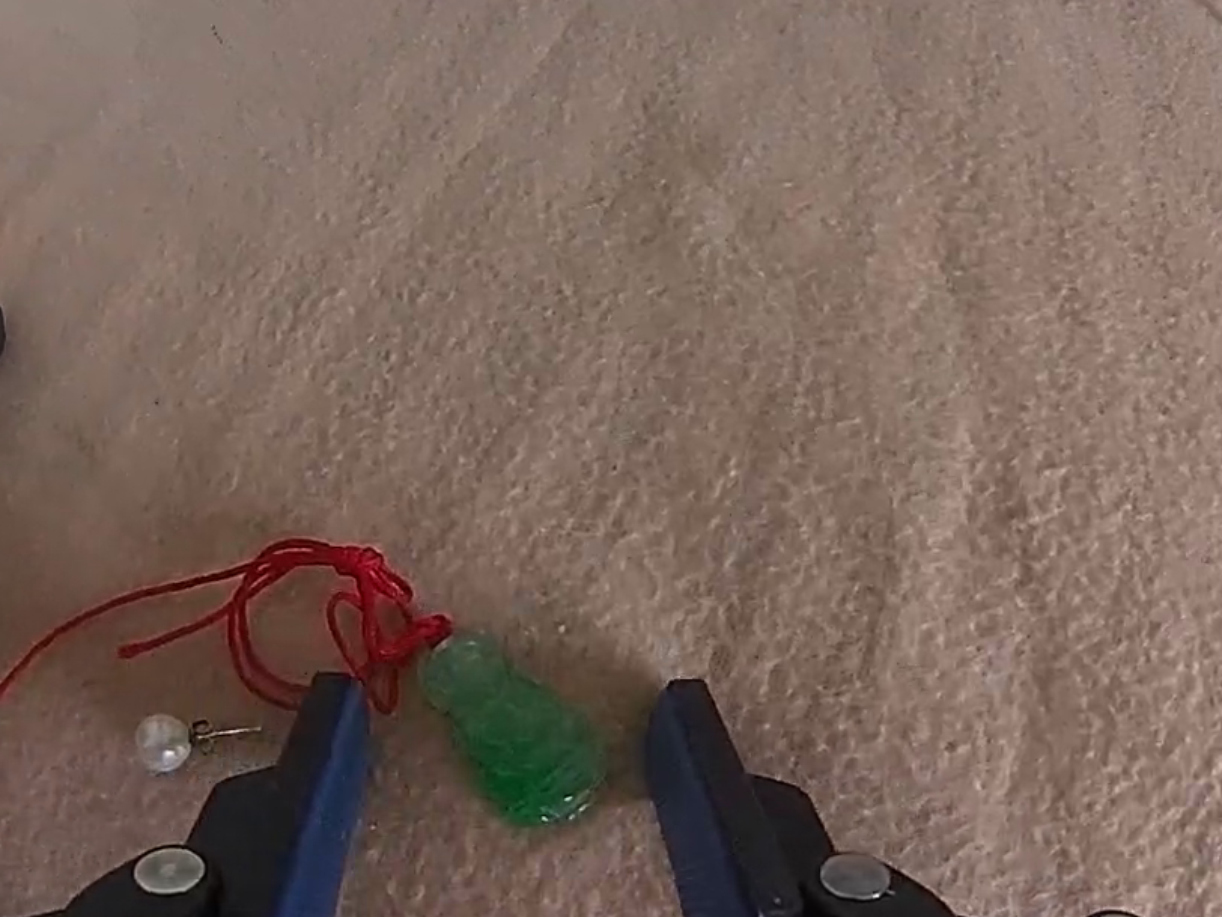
(1) After the wrist spins the camera 180 degrees about its viewing axis, where does the pearl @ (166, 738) appear, right or left?
Solution: right
(2) If the arm must approach the pearl from the side without crossing over the green pendant in the image, should it come from the left or right?
Solution: left
